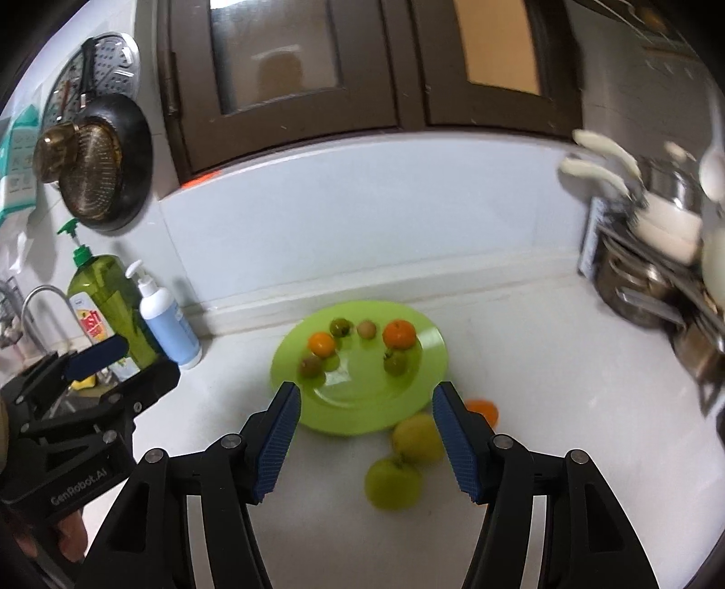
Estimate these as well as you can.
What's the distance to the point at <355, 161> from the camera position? 32.2 cm or so.
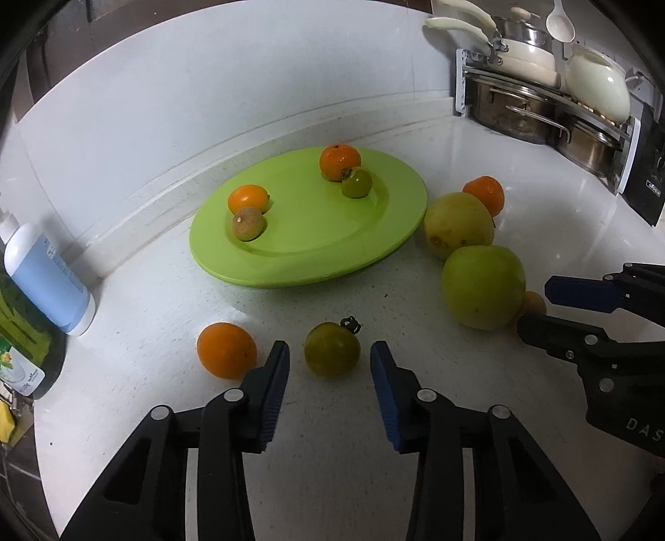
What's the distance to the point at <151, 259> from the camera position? 22.9 cm or so.
